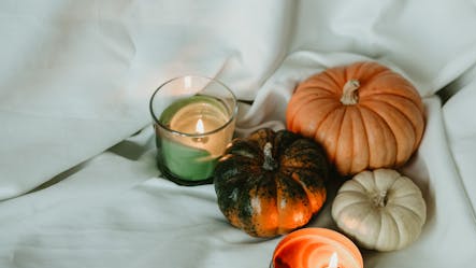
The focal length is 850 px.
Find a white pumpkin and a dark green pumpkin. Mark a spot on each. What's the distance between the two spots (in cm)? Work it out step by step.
White pumpkin: pixel (379, 209), depth: about 66.6 cm
Dark green pumpkin: pixel (271, 182), depth: about 66.5 cm
Difference across the image: about 8.8 cm
Depth difference = 66.6 - 66.5 = 0.1 cm
Total distance = sqrt(difference across the image^2 + depth difference^2) = sqrt(8.8^2 + 0.1^2) = 8.8 cm
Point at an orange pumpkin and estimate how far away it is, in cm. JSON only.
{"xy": [359, 116], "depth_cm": 69.6}
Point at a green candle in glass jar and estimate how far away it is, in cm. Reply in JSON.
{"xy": [192, 136], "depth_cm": 68.5}
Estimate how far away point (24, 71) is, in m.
0.688
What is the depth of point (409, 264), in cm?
65.9
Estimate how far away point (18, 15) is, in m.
0.669
